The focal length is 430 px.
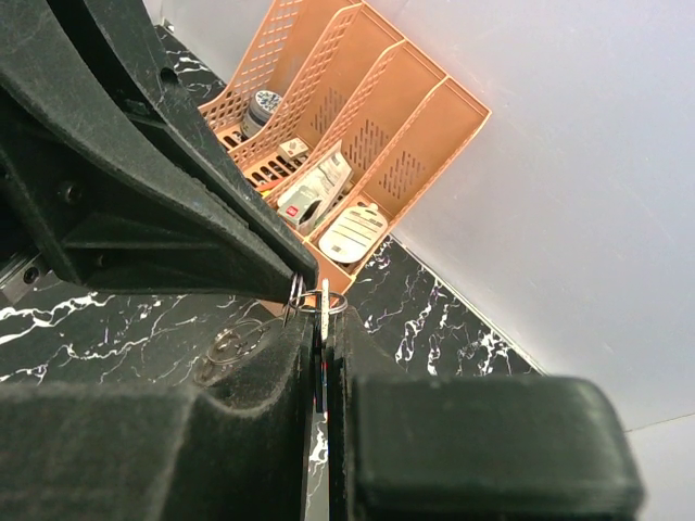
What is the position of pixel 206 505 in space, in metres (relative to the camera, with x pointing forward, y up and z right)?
(0.038, -0.022, -0.013)

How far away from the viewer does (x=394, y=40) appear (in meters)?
0.616

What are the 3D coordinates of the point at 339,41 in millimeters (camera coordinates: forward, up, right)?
(633, 332, -13)

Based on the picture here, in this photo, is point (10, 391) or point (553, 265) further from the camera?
point (553, 265)

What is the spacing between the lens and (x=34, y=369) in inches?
16.45

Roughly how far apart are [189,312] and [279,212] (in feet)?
0.549

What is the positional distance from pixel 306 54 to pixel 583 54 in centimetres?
39.8

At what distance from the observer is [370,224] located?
71.7 centimetres

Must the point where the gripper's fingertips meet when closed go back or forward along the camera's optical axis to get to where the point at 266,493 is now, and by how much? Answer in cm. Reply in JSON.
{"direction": "back", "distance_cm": 8.8}

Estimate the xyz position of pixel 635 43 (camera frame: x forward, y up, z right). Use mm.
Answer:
(512, 267, 348)

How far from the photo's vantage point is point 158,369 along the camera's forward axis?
0.472 metres

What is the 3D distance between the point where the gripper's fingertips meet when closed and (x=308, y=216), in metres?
0.422

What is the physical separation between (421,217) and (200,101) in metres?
0.440

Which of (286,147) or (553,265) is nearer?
(553,265)

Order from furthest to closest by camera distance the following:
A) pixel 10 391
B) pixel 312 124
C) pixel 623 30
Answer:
pixel 312 124 → pixel 623 30 → pixel 10 391

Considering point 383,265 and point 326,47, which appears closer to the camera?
point 326,47

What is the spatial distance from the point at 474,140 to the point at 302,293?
59.3cm

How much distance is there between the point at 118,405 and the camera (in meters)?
0.033

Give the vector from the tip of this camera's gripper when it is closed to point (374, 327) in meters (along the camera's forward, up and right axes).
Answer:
(0.503, -0.079, 0.047)

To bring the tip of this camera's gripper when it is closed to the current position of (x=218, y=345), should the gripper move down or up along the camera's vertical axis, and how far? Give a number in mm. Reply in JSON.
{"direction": "down", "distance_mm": 82}

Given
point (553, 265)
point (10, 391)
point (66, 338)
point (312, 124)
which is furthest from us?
point (312, 124)

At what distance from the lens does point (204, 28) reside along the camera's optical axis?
0.779 meters

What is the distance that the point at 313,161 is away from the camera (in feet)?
2.190

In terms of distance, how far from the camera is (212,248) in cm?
14.2

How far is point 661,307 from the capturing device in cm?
64.2

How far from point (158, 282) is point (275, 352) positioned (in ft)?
0.262

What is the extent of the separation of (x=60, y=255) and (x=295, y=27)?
631 millimetres
